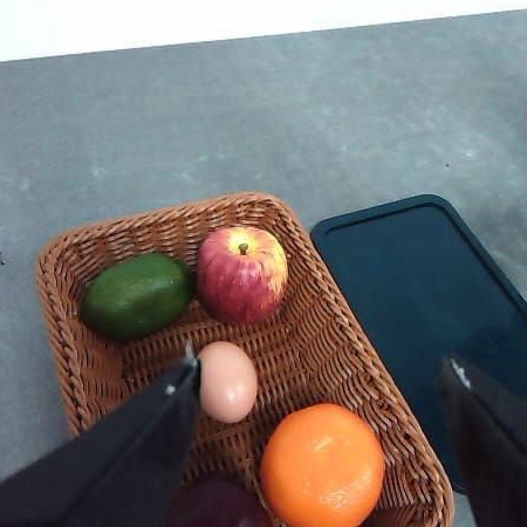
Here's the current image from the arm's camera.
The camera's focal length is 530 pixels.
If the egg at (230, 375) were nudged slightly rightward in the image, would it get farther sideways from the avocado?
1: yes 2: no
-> 1
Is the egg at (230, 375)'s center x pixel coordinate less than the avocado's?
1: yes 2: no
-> 2
